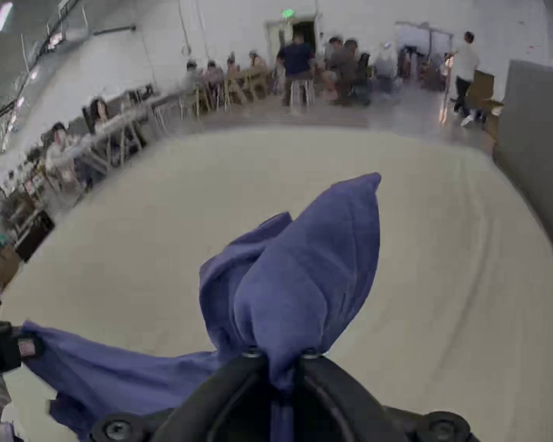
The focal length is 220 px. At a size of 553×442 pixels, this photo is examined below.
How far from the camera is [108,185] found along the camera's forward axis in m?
1.06

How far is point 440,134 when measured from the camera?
236.3 centimetres

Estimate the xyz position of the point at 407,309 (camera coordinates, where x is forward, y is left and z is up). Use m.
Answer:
(0.315, -0.226, -0.147)

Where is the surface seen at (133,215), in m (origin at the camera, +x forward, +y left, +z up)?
(0.709, 0.526, 0.033)

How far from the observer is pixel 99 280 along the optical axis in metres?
0.48

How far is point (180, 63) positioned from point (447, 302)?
340.74 inches

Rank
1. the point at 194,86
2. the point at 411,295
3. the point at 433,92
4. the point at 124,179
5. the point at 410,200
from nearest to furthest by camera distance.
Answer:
the point at 411,295, the point at 410,200, the point at 124,179, the point at 194,86, the point at 433,92

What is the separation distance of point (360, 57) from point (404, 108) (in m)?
1.28

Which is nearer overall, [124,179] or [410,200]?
[410,200]

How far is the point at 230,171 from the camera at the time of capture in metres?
0.81

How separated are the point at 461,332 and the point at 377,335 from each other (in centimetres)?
16.2

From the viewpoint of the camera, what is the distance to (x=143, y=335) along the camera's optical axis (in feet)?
1.13

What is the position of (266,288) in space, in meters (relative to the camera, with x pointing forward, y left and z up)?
(0.104, 0.005, -0.033)

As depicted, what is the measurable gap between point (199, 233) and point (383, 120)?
3.23 m

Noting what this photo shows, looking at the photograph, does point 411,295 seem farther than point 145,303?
No

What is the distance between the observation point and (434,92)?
4.89 m

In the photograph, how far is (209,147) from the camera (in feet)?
3.59

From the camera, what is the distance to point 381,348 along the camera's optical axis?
0.28m

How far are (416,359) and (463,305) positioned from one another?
14.8 cm

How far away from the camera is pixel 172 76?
6251 millimetres

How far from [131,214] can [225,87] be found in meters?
4.28

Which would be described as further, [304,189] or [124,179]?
[124,179]

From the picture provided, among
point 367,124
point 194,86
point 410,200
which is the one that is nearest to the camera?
point 410,200
